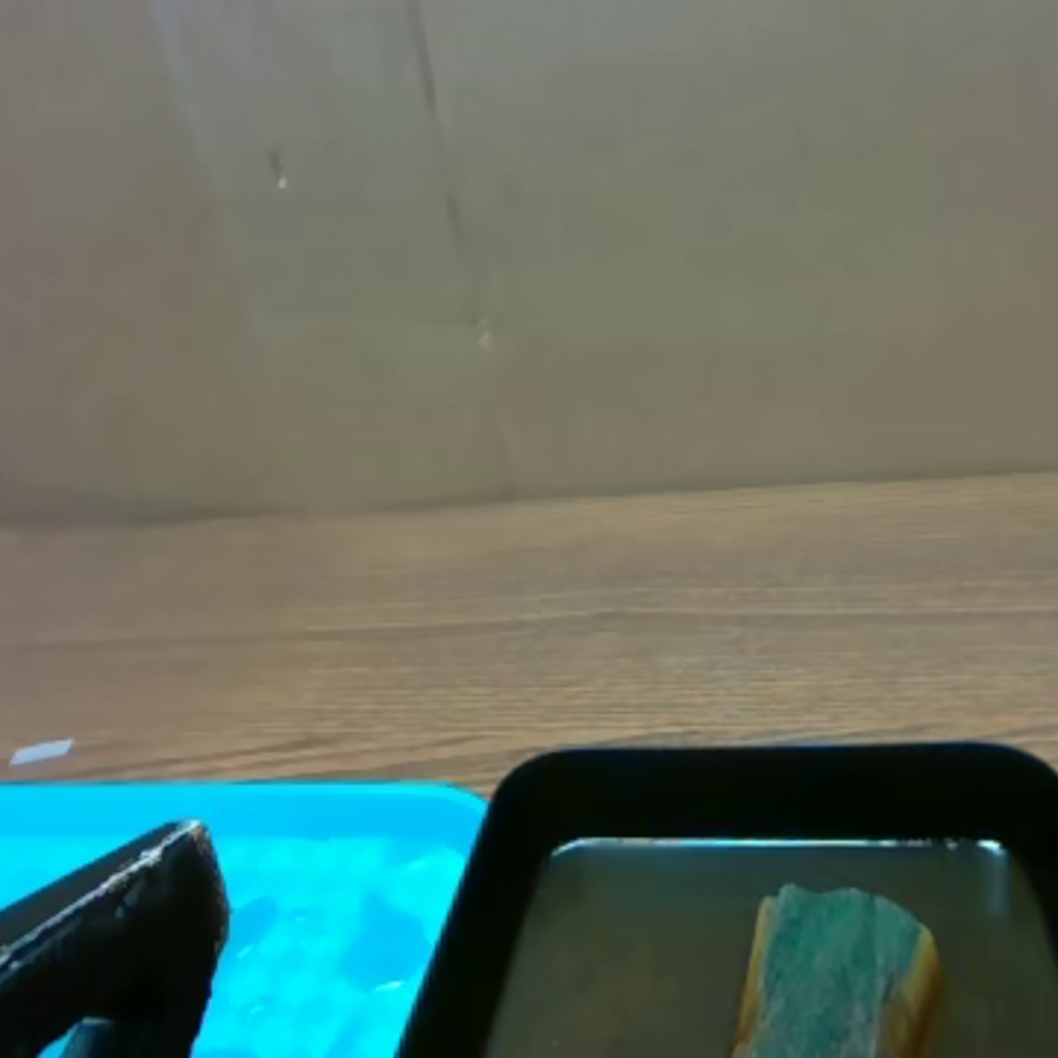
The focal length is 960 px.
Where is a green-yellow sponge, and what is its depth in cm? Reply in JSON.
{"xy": [844, 971], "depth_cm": 26.2}
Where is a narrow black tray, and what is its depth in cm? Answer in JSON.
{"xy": [768, 780], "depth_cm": 33.6}
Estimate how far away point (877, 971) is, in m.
0.26
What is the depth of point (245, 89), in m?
0.55
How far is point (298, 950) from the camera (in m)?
0.32
